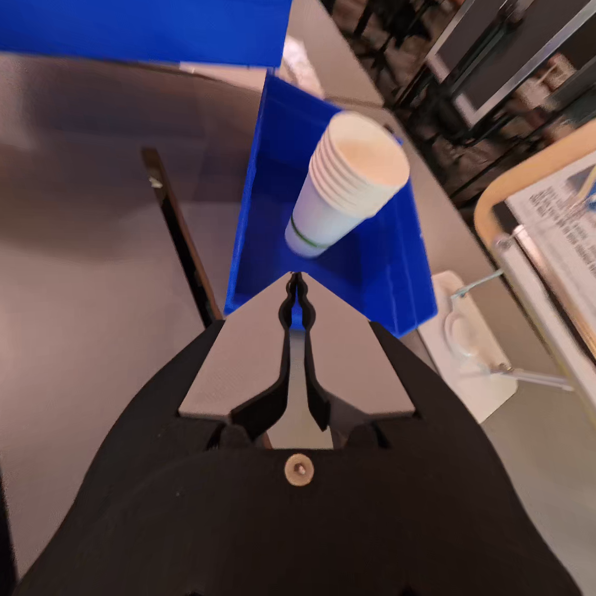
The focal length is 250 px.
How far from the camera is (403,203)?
0.337 m

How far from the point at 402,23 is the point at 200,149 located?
2770mm

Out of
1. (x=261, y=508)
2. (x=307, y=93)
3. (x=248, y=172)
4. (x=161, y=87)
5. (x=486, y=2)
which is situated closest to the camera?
(x=261, y=508)

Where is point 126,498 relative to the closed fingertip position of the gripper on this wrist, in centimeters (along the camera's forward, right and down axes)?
(-10.7, -3.1, 5.1)

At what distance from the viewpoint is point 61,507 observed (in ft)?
0.586

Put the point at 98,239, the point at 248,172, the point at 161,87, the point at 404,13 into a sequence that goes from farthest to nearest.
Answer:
the point at 404,13, the point at 161,87, the point at 98,239, the point at 248,172

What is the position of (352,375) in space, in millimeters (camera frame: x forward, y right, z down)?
(74, 16, 23)

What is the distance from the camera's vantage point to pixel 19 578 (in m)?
0.161

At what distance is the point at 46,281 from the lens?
8.81 inches

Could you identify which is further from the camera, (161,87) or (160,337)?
(161,87)

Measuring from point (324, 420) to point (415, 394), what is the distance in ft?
0.089

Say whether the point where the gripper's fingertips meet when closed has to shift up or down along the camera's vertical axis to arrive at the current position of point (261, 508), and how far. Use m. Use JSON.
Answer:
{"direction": "down", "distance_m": 0.052}

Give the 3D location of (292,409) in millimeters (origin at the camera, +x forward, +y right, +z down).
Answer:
(266, -6, 119)

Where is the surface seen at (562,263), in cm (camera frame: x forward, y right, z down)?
(25.3, 26.7, -3.5)

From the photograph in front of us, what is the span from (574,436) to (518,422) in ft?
0.490

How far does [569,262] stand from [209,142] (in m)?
0.455

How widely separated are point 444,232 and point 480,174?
5.615ft

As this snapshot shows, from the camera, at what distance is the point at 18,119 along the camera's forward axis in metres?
0.266

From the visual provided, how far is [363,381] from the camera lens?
72 mm

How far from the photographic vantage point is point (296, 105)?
1.091 ft

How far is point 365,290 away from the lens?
0.366 m

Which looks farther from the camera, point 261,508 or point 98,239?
point 98,239

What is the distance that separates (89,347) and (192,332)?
0.273 feet

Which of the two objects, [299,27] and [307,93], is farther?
[299,27]

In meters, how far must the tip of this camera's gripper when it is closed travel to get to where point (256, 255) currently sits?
0.180

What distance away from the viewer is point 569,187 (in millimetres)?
250

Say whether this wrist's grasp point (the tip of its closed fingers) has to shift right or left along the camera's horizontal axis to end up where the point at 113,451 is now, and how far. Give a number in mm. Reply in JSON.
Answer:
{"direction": "left", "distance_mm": 41}
